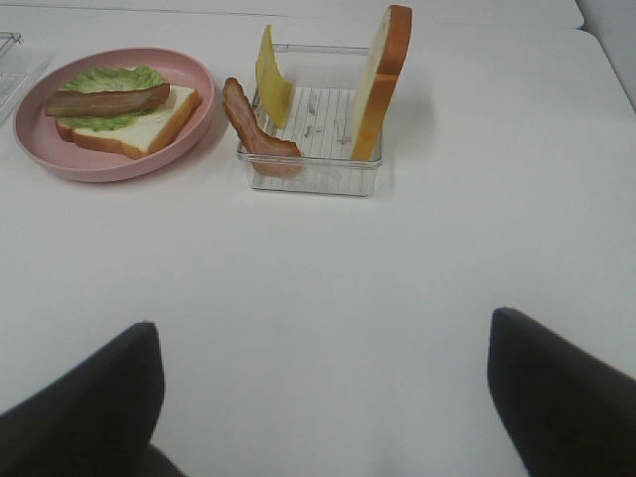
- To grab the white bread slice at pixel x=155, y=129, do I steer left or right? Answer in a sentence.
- That's left.
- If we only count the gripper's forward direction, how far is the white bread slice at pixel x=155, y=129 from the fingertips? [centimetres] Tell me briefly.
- About 41.0 centimeters along the axis.
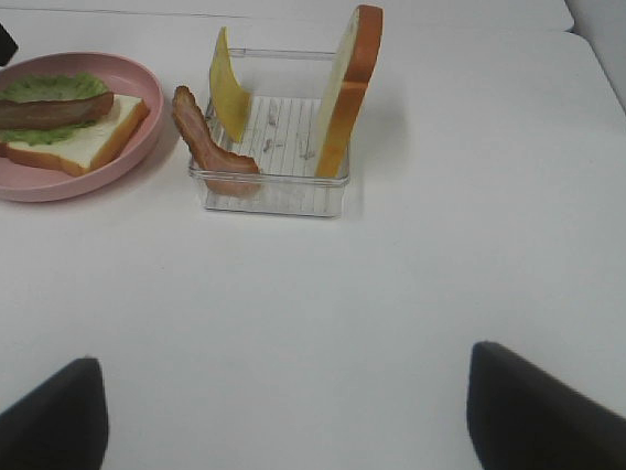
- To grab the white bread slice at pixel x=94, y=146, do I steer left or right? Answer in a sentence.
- That's left.
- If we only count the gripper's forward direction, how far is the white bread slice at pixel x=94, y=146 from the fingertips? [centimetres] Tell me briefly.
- About 40.7 centimeters along the axis.
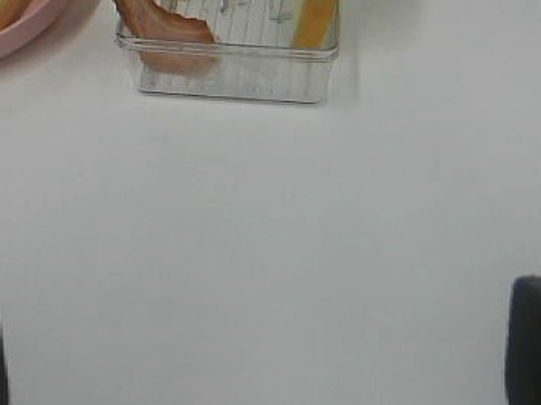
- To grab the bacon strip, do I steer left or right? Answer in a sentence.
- That's left.
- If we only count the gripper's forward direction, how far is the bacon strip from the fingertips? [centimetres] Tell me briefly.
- About 35.4 centimeters along the axis.
